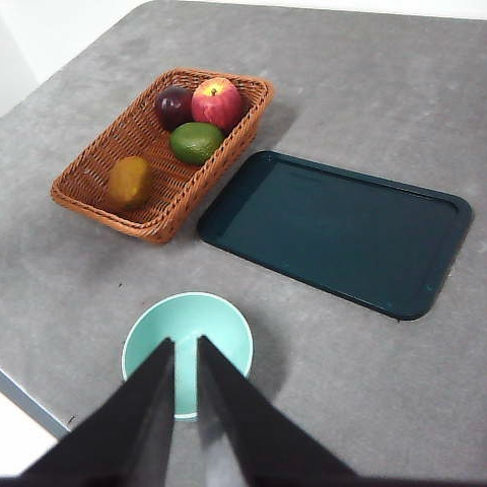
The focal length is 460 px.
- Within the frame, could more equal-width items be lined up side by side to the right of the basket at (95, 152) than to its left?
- Yes.
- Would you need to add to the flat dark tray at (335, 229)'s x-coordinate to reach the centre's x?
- No.
